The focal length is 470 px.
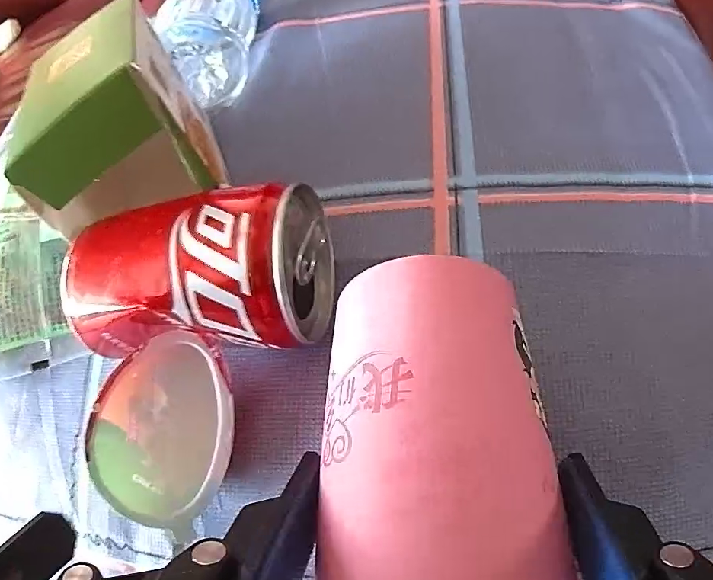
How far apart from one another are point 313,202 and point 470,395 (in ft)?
0.302

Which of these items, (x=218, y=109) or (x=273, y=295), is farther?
(x=218, y=109)

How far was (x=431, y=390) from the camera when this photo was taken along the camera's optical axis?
94mm

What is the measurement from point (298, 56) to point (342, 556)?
260mm

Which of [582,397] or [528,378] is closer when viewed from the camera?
[528,378]

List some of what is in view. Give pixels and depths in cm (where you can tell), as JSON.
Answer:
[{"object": "plastic water bottle", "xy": [209, 28]}, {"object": "pink paper cup", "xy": [439, 447], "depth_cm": 8.6}, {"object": "checked cloth", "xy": [605, 119], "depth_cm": 18.6}]

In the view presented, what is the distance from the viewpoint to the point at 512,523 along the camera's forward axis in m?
0.077

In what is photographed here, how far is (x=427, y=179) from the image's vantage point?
191 mm

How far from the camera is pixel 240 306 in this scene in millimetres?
132

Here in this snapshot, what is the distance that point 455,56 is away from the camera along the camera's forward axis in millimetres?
226

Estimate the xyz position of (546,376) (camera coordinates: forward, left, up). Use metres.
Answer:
(0.145, -0.063, -0.028)

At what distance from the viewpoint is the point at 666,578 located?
0.054 metres

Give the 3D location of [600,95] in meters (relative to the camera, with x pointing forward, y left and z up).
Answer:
(0.194, -0.113, 0.100)

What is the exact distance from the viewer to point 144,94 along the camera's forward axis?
129mm

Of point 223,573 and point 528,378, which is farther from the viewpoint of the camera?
point 528,378

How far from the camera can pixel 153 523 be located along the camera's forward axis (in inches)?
5.50

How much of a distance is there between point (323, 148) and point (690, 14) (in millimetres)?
403

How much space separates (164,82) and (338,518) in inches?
6.03
